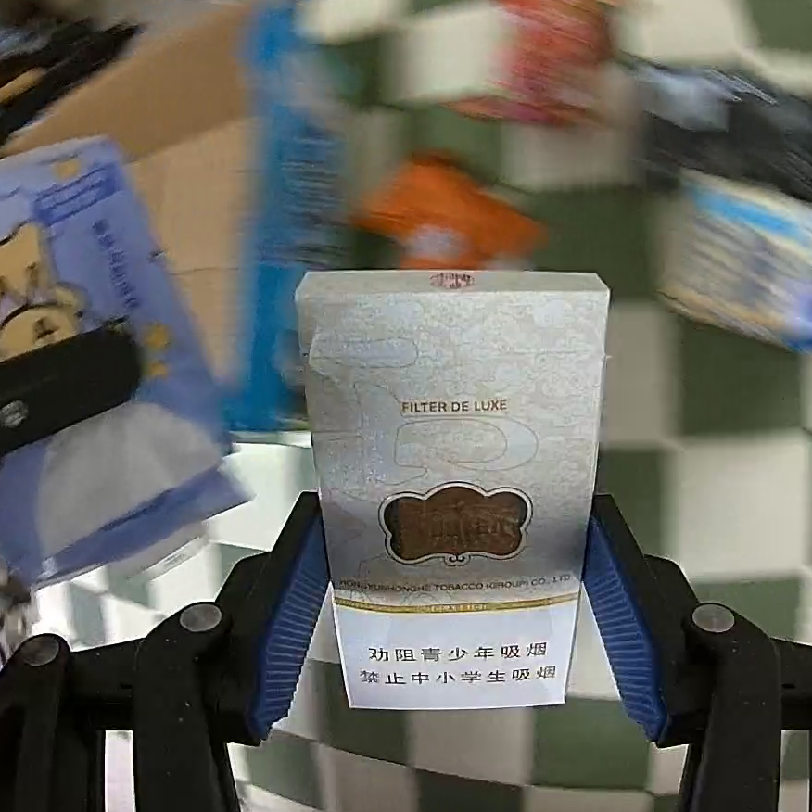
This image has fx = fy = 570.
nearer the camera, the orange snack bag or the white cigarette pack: The white cigarette pack.
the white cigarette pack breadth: 5.2 cm.
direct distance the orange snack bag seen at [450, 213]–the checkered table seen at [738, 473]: 16.8 cm.
